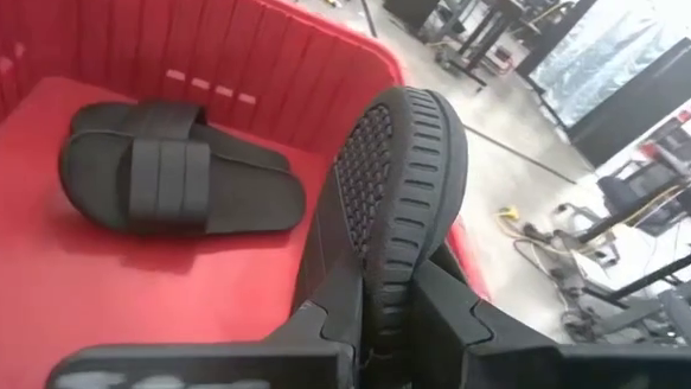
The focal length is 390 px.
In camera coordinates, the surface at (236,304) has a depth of 40.9 centimeters.
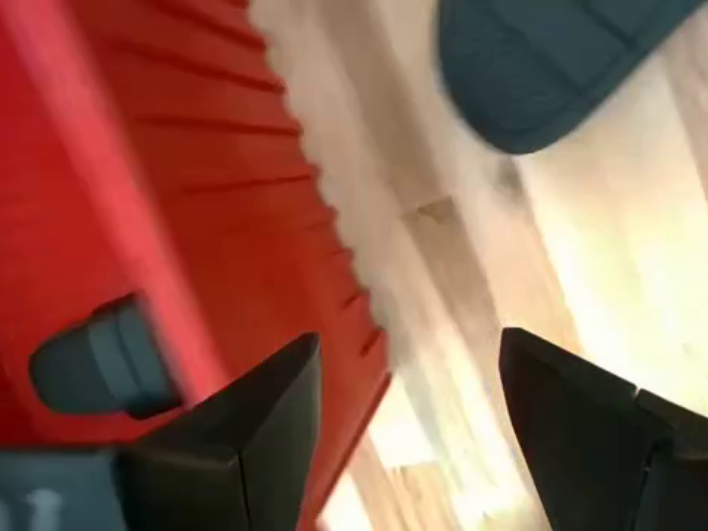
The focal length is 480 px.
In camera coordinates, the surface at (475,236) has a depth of 30.6 centimeters.
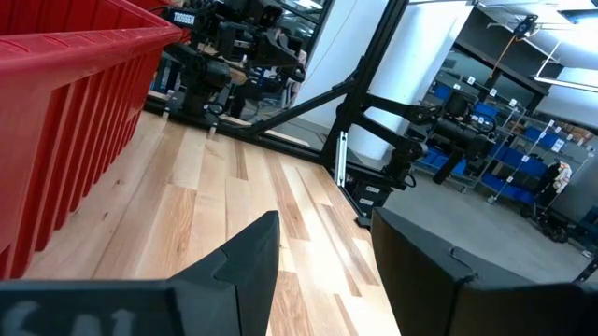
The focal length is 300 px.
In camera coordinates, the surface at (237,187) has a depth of 52.3 centimeters.
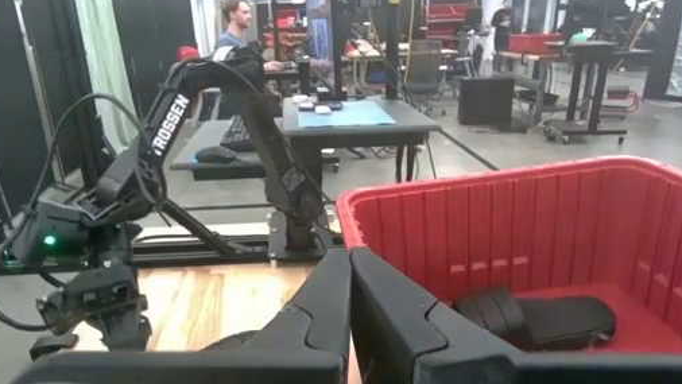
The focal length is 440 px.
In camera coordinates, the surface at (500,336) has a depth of 56.3 centimeters.
